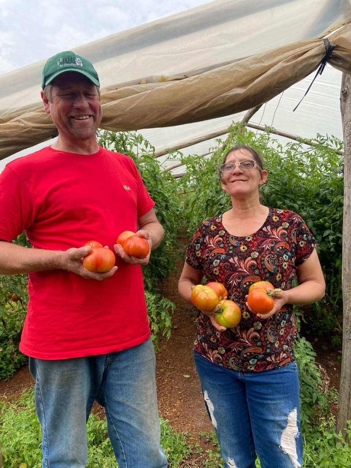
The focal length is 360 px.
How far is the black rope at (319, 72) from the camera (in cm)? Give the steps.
Edge pixels: (325, 38), (294, 111)
Physical span ~ 41.0 cm
Span in pixels = sqrt((325 - 294)**2 + (111 - 38)**2) = 79 px
Depth = focal length * physical span / span in pixels = 360 * 41.0 / 79 = 186.8 cm
